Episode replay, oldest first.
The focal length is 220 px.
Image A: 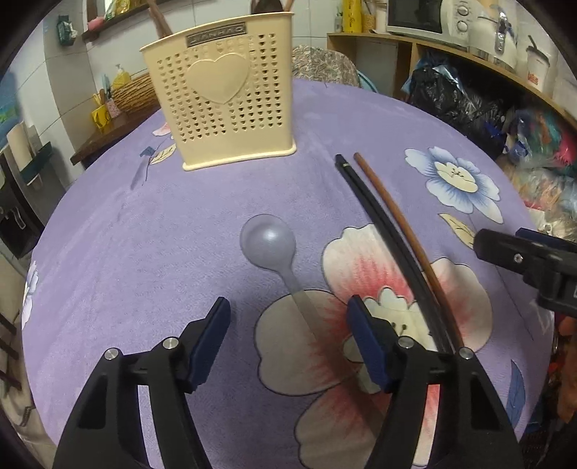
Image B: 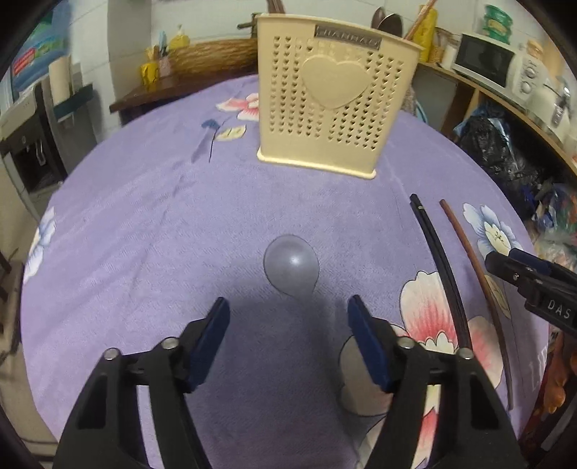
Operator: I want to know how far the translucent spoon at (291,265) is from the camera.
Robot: 15.1 cm
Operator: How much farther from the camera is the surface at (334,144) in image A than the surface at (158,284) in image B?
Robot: 10.6 cm
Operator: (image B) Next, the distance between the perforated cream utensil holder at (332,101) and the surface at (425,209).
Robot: 14.6 cm
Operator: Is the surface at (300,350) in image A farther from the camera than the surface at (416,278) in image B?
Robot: No
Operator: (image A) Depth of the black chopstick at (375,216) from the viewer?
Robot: 16.0 cm
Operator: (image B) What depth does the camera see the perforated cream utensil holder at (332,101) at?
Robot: 16.1 cm
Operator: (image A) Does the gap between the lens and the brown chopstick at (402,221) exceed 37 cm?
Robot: No
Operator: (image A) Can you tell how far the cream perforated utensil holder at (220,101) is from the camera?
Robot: 16.8 cm
